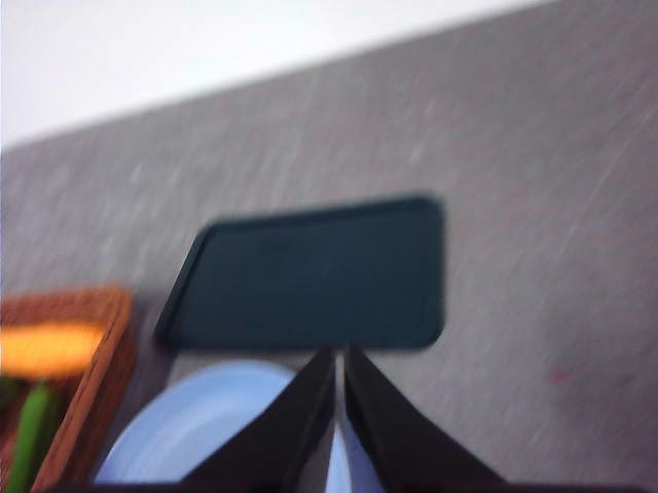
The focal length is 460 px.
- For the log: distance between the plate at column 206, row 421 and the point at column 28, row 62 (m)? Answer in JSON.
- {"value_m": 0.707}
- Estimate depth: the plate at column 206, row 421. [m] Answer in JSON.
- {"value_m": 0.368}
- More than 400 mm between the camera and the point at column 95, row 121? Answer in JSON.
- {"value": true}
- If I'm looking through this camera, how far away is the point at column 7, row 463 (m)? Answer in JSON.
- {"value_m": 0.385}
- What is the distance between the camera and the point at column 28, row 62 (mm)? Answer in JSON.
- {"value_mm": 754}
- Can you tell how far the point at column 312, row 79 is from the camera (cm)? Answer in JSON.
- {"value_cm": 66.2}
